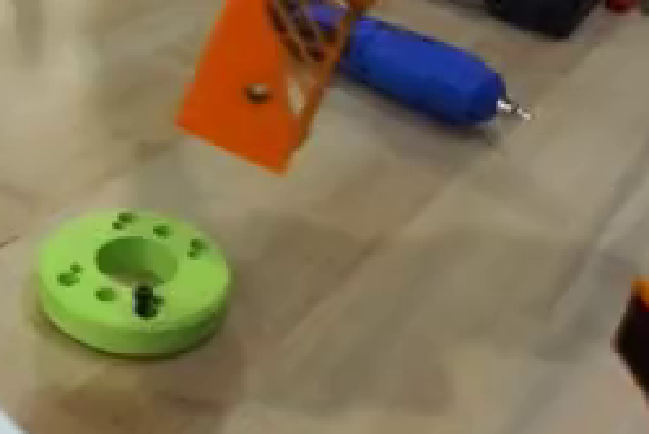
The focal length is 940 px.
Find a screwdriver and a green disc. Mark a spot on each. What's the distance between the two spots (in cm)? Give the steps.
Screwdriver: at (411, 66), depth ≈ 61.7 cm
Green disc: at (133, 271), depth ≈ 45.0 cm
Offset in the image plane ≈ 21.8 cm
Depth offset = 61.7 − 45.0 = 16.7 cm
Straight-line distance = √(offset in the image plane² + depth offset²) = √(21.8² + 16.7²) = 27.5 cm
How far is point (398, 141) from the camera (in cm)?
60.1
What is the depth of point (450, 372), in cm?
43.2
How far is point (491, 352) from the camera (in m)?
0.45
